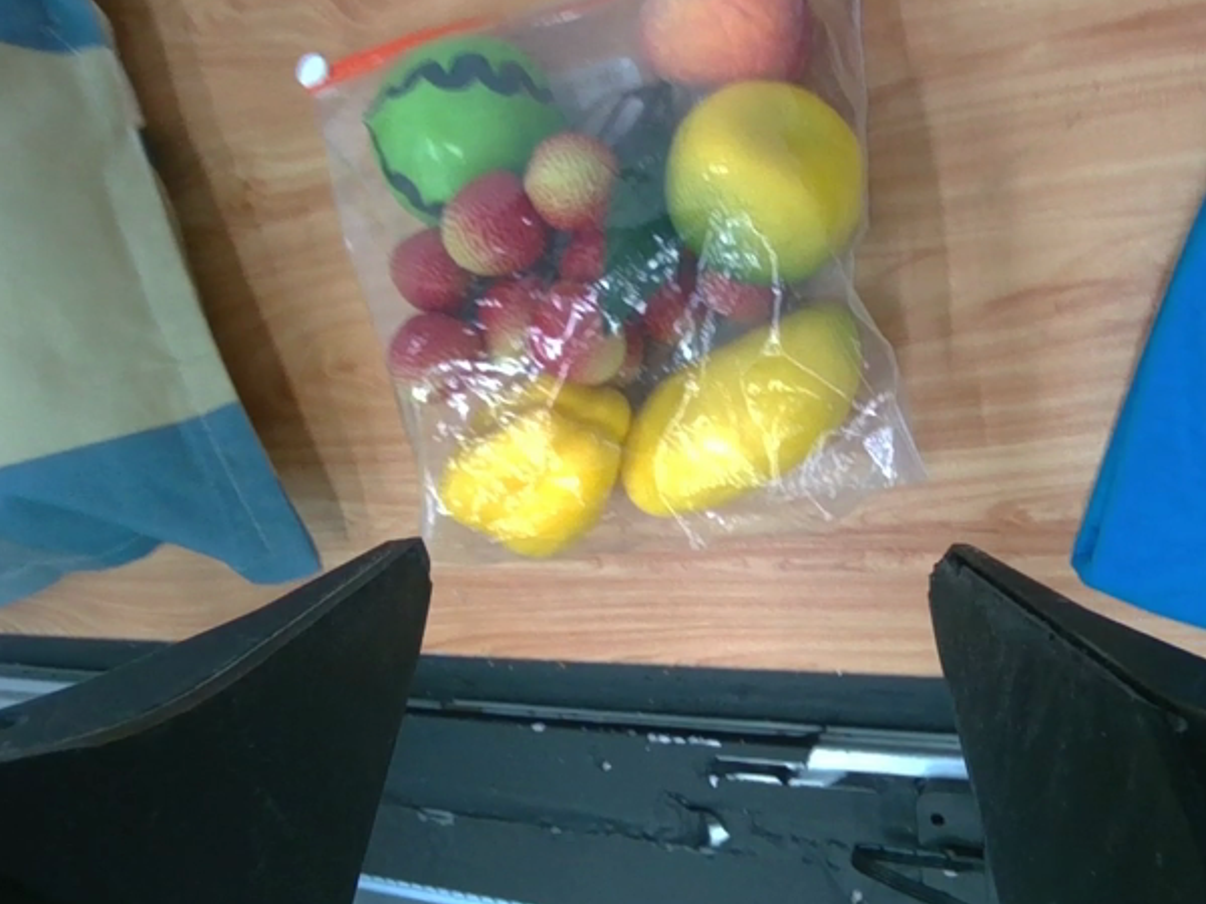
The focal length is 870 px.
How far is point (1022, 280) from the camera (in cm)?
34.3
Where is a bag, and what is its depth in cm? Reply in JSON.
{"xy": [601, 149], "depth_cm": 33.3}
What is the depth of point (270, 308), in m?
0.500
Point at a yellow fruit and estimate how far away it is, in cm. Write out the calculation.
Position in the image: (738, 418)
Opposite edges: (623, 480), (861, 354)
Size in the image = sqrt((861 - 623)**2 + (480 - 354)**2) = 269 px
Real size ~ 11.0 cm
Depth = focal length * real size / size in the image = 870 * 11.0 / 269 = 35.6 cm
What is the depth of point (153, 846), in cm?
7.3
